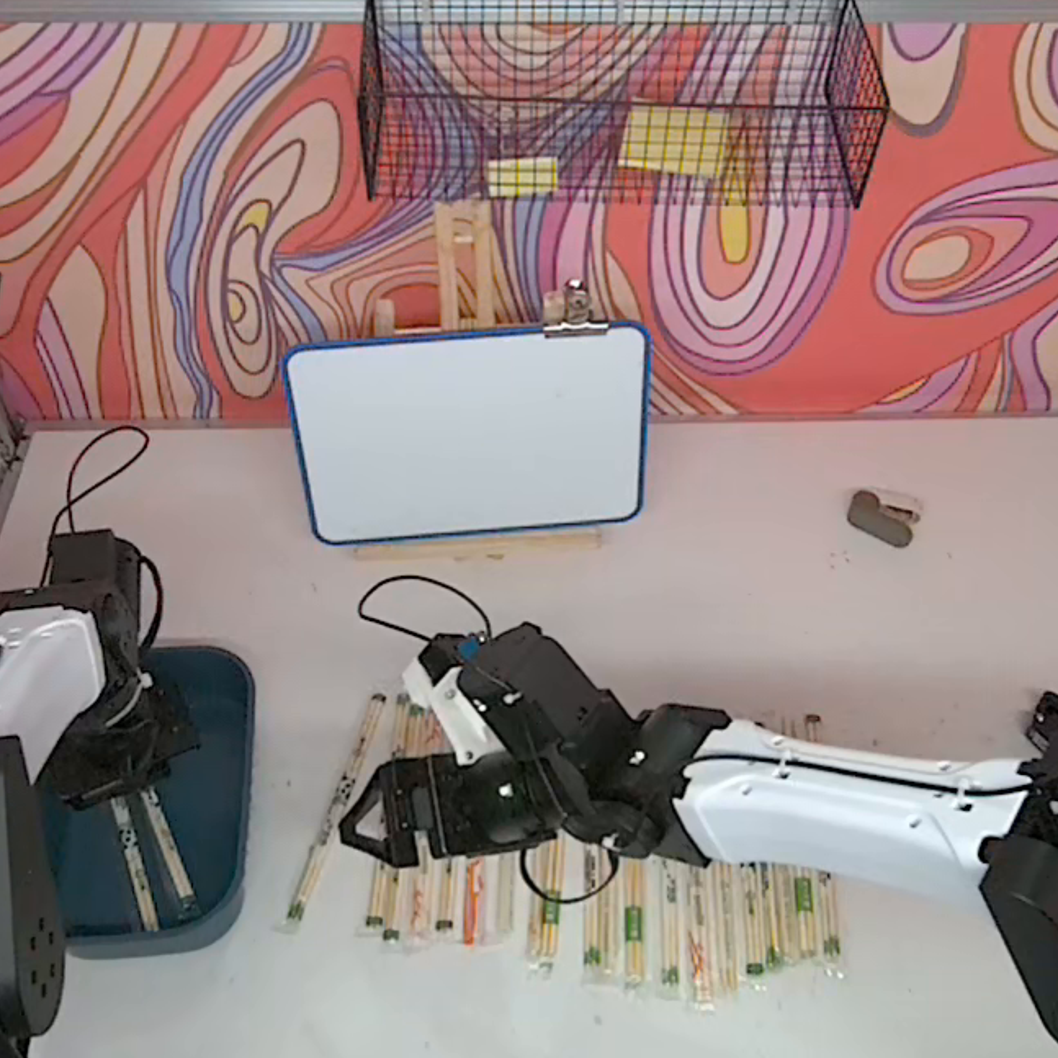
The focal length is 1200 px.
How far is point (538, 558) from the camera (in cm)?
110.9
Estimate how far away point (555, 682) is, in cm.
68.5
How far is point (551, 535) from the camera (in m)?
1.091
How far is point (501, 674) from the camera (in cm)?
68.2
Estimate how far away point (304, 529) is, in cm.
106.8
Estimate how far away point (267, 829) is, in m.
0.947
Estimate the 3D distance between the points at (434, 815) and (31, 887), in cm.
28.4
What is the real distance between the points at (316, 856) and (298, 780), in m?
0.067
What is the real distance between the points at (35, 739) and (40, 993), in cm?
13.1
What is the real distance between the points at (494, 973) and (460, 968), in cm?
2.6
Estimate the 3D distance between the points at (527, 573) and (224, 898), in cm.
39.9
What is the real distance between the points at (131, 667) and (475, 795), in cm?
22.7
